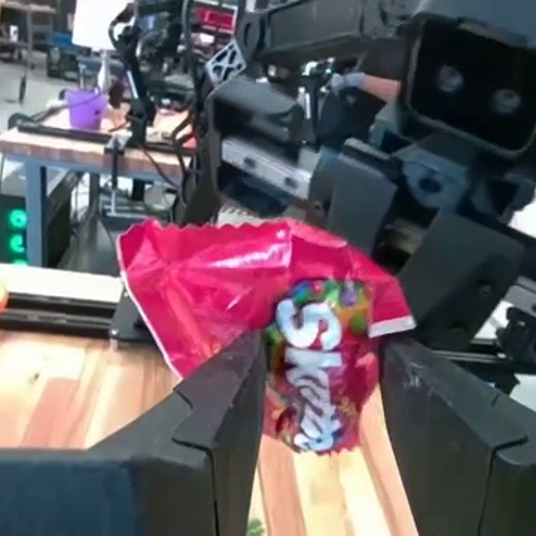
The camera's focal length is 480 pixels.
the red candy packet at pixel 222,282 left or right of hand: left
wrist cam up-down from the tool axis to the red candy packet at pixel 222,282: 1.5 cm up
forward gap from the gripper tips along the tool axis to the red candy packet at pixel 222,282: 0.6 cm
